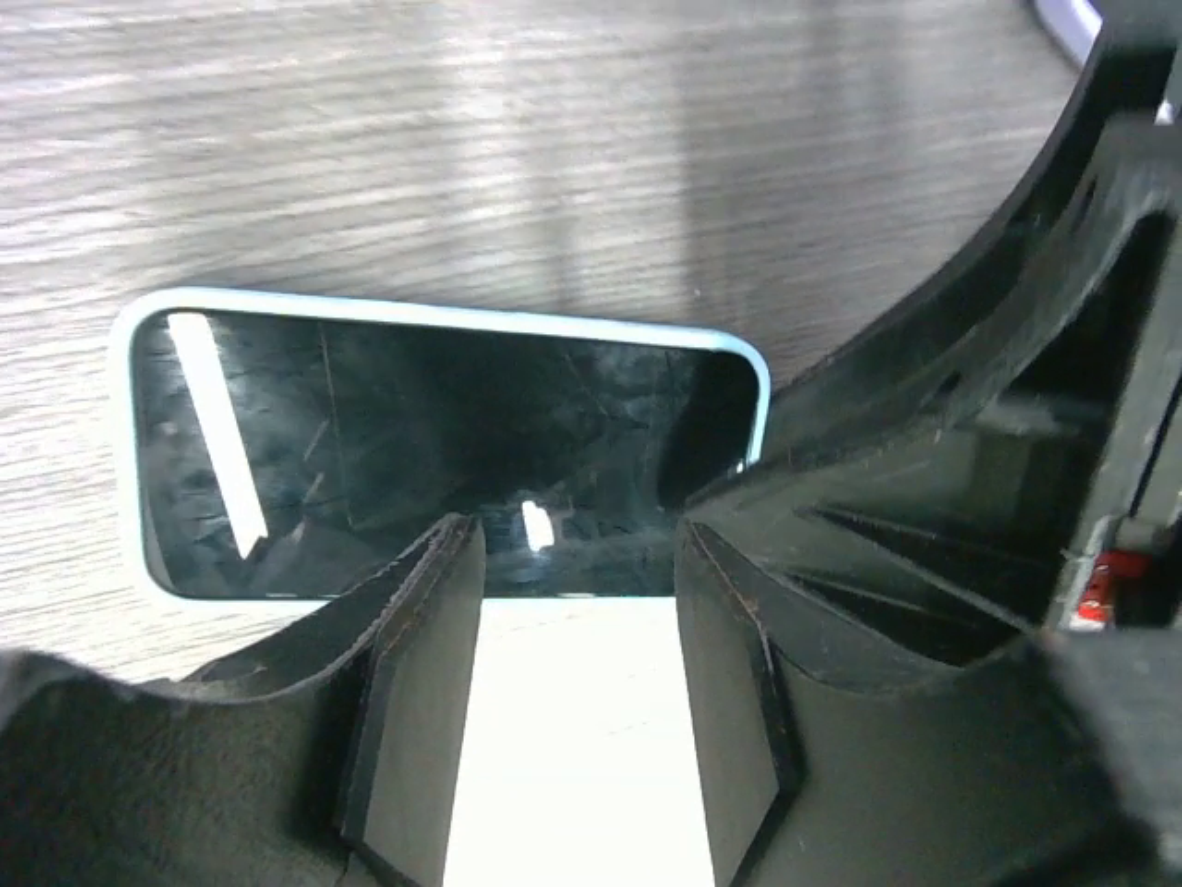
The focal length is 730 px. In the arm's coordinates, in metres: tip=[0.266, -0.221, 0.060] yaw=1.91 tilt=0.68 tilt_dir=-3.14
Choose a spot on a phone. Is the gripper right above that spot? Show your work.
Phone: pixel (301, 433)
Spot straight below the gripper: (536, 480)
Error right in the image ≈ -0.056 m
Error up in the image ≈ 0.015 m
Image right, in the arm's axes = (cos(yaw), sin(yaw)) = (cos(1.91), sin(1.91)) = (-0.333, 0.943)
Image up, in the arm's axes = (-sin(yaw), cos(yaw)) = (-0.943, -0.333)
Move = error right × image right + error up × image up = -0.056 × (-0.333, 0.943) + 0.015 × (-0.943, -0.333) = (0.005, -0.058) m
Goal = tip + move = (0.266, -0.221) + (0.005, -0.058) = (0.271, -0.279) m
Length of the move = √(0.005² + (-0.058)²) = 0.058 m
Lined up (within 0.02 m)? 0.058 ≥ 0.02, so no
